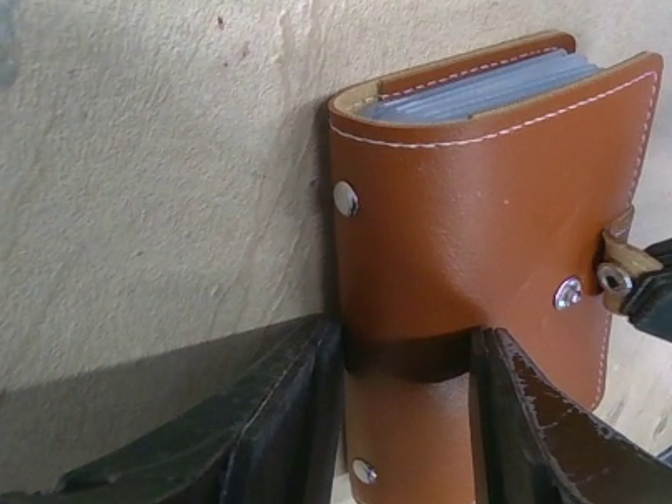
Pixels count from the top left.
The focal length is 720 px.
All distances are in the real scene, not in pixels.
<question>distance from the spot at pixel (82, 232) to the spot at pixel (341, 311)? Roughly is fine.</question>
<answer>2 inches</answer>
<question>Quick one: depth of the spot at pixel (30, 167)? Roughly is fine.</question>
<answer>4 inches</answer>
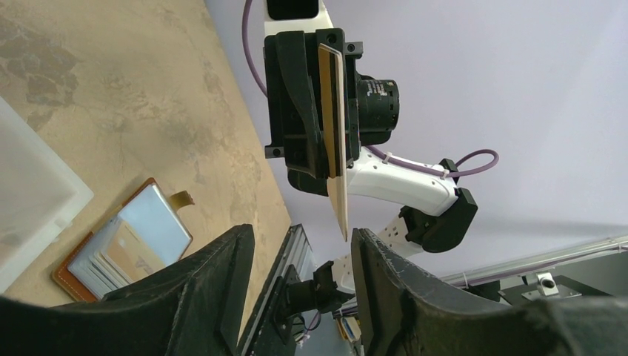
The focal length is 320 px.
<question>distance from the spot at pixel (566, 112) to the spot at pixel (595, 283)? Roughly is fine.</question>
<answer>20 inches</answer>
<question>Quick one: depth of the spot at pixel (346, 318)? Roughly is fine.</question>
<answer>40 inches</answer>
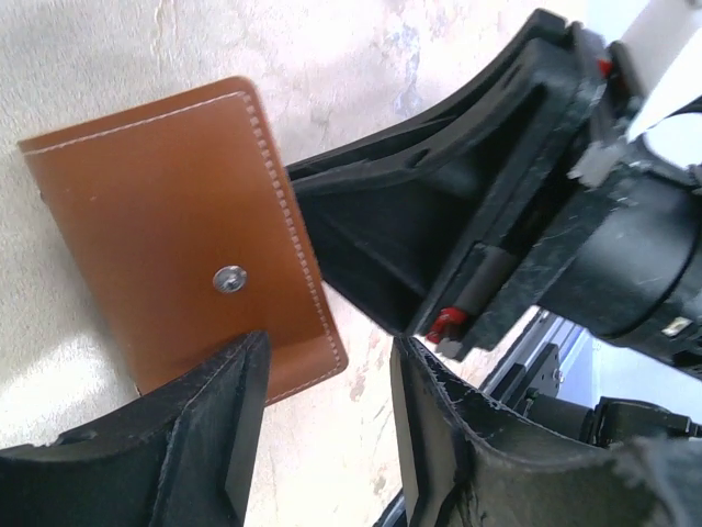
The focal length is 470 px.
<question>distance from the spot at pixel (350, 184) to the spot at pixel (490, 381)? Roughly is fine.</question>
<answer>13 inches</answer>
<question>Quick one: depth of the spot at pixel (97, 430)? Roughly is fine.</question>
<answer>3 inches</answer>
